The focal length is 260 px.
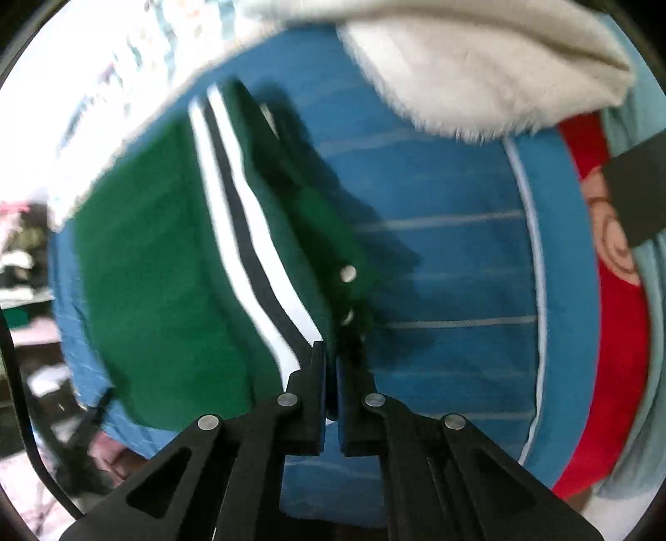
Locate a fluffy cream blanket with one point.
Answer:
[478,62]

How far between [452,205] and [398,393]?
0.11 m

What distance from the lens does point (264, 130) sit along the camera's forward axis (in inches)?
5.22

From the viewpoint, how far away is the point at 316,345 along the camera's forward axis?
111 millimetres

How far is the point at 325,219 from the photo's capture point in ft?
0.44

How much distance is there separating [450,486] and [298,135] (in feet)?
0.60

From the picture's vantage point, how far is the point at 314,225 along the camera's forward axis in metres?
0.13

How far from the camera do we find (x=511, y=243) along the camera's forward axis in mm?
114

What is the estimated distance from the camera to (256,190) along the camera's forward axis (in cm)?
12.6

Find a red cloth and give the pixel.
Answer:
[615, 333]

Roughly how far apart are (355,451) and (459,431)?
1.23 inches

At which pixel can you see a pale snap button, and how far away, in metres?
[347, 273], 0.130 metres

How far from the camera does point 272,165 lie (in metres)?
0.13

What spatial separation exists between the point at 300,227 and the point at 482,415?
0.16 meters

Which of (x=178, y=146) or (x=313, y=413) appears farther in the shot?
(x=178, y=146)

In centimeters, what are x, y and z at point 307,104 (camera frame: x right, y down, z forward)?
(-1.7, -11.7, 13.9)

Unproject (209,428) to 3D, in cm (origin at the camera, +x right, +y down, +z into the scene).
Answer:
(-3.7, 4.3, 6.3)

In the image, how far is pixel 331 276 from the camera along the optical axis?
0.428ft

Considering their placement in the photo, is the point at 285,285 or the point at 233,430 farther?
the point at 285,285
